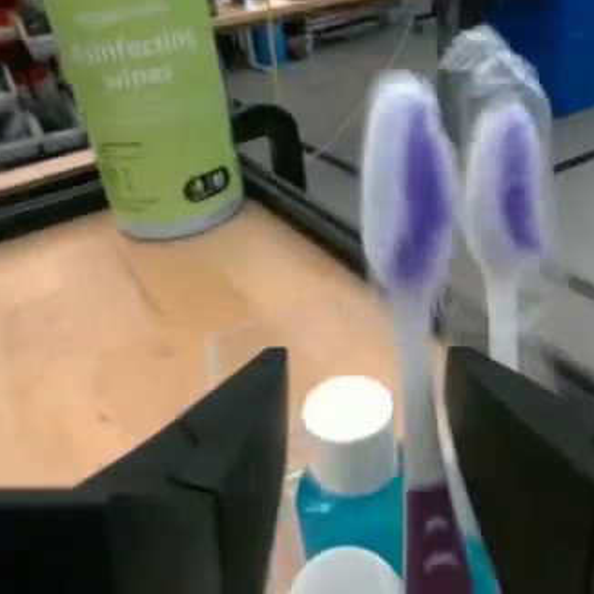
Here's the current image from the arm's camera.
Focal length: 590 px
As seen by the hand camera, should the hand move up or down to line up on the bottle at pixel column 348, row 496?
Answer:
down
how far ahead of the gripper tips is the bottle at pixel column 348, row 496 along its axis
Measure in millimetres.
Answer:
21
